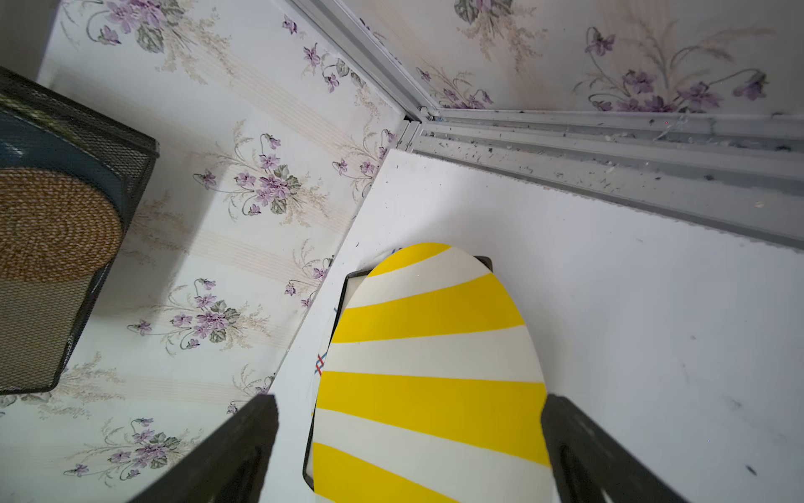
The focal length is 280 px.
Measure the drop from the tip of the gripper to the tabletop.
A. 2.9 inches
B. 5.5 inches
B.

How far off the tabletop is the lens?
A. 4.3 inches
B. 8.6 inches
B.

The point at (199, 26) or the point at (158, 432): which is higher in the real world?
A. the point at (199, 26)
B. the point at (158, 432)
A.

